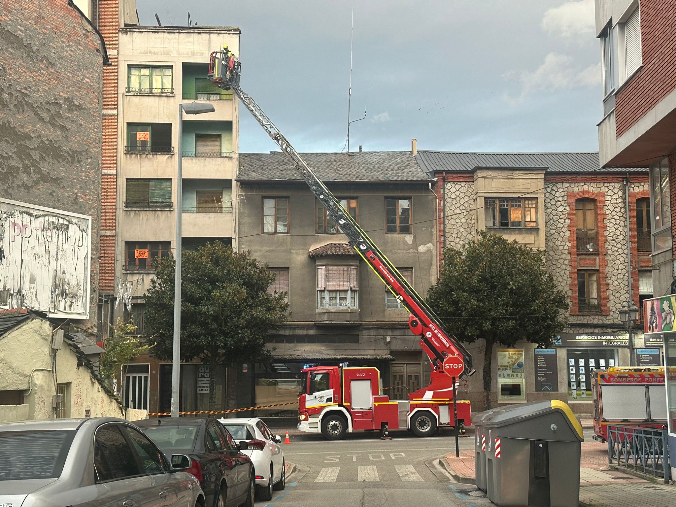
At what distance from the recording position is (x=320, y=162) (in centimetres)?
3997

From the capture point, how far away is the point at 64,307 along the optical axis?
2148 centimetres

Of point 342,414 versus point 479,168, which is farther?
point 479,168

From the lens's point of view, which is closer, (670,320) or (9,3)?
(670,320)

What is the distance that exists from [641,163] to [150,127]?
27256 mm

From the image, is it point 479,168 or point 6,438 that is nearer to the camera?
point 6,438

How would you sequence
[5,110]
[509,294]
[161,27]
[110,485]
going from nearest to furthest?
1. [110,485]
2. [5,110]
3. [509,294]
4. [161,27]

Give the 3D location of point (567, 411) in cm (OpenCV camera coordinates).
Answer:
(349, 239, 1114)

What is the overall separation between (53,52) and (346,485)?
53.5 ft

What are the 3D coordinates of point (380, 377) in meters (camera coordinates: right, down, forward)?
(2.06, 5.98, 35.38)

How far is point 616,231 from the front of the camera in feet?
121

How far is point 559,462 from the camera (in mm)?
10922

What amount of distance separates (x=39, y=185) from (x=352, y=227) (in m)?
12.4

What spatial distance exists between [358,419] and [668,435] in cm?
1448

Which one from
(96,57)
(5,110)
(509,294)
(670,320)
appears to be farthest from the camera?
(509,294)

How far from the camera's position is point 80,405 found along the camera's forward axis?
16734mm

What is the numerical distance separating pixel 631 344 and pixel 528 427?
61.2 feet

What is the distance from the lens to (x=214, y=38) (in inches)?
1501

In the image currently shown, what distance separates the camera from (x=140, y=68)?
37.7m

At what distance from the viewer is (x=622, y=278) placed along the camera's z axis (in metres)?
36.5

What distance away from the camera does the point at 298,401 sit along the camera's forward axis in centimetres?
3259

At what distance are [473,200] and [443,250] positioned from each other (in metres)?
3.52

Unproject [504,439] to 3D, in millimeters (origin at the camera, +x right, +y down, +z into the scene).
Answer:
(2534, 2830, 11180)
